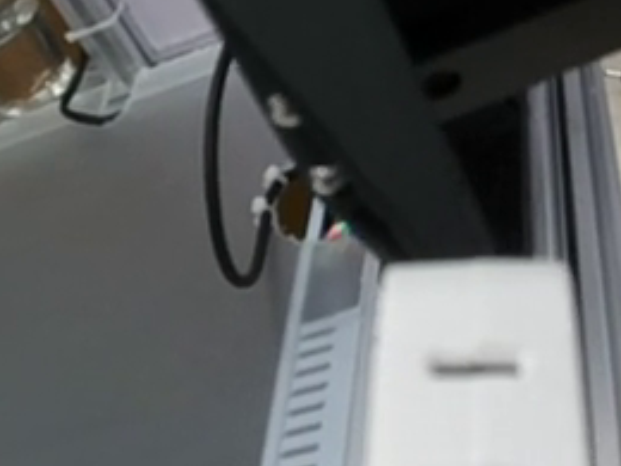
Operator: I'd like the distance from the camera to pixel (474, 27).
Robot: 192mm
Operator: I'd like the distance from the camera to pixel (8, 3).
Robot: 826mm
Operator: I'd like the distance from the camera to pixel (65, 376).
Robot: 618mm
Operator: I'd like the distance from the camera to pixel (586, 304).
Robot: 483mm
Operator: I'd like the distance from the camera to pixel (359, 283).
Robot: 560mm
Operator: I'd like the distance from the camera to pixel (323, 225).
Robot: 616mm
